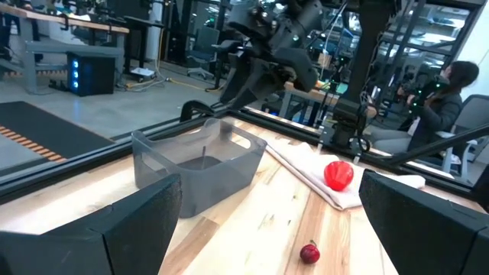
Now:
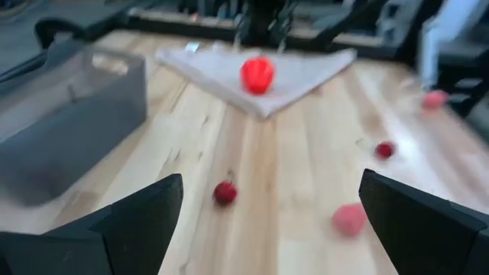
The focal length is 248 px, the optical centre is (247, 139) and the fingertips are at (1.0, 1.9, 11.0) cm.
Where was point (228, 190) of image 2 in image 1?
[313, 252]
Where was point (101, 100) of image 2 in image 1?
[233, 163]
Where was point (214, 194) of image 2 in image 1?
[300, 253]
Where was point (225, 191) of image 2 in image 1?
[310, 252]
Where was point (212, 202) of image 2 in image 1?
[299, 258]
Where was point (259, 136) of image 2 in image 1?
[336, 222]
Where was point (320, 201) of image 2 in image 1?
out of view
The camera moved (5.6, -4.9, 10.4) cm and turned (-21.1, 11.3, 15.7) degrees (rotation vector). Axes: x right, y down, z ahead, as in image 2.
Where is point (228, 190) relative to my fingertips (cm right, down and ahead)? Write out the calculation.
Match in image 1: (313, 252)
Lens distortion: small
Corrected for the turn = (313, 252) rotated by (21.1, -11.3, -15.7) degrees = (273, 140)
Disparity in y = 140 - 190 = -50 px
Pixels from centre = 140 - 139 = 1 px
Depth = (focal length * move down - pixels from centre * move ahead) / disparity = (248 * (-4.9) - 1 * 10.4) / (-50) = (-1215.2 - 10.4) / (-50) = -1225.6 / (-50) = 24.5 cm
Right of the camera = (x - centre x) * depth / focal length = (228 - 247) * 24.5 / 248 = -1.9 cm
Down from the camera = (y - centre y) * depth / focal length = (190 - 139) * 24.5 / 248 = 5.0 cm
From the fingertips = (right, down, depth) - fingertips = (-1.9, 5.0, 24.5) - (1.0, 1.9, 11.0) = (-2.9, 3.1, 13.5) cm
Between the fingers? no
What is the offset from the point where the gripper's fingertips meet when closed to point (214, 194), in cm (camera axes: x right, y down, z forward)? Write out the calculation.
Match in image 1: (300, 253)
Lens distortion: small
Corrected for the turn = (300, 253) rotated by (21.1, -11.3, -15.7) degrees = (262, 144)
Disparity in y = 144 - 194 = -50 px
Pixels from centre = 144 - 139 = 5 px
Depth = (focal length * move down - pixels from centre * move ahead) / disparity = (248 * (-4.9) - 5 * 10.4) / (-50) = (-1215.2 - 52) / (-50) = -1267.2 / (-50) = 25.3 cm
Right of the camera = (x - centre x) * depth / focal length = (214 - 247) * 25.3 / 248 = -3.4 cm
Down from the camera = (y - centre y) * depth / focal length = (194 - 139) * 25.3 / 248 = 5.6 cm
From the fingertips = (right, down, depth) - fingertips = (-3.4, 5.6, 25.3) - (1.0, 1.9, 11.0) = (-4.4, 3.7, 14.3) cm
Between the fingers? no
